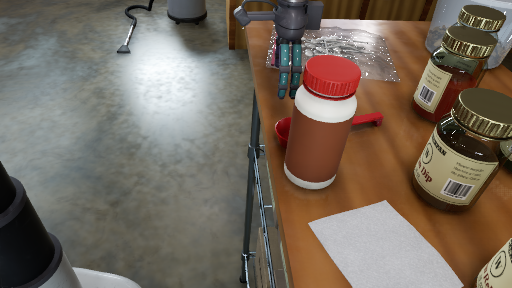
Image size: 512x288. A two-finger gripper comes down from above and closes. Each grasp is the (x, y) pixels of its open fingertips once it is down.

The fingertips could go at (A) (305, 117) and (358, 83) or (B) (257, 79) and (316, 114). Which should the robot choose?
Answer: A

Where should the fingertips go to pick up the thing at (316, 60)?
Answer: [[287, 88], [366, 105]]

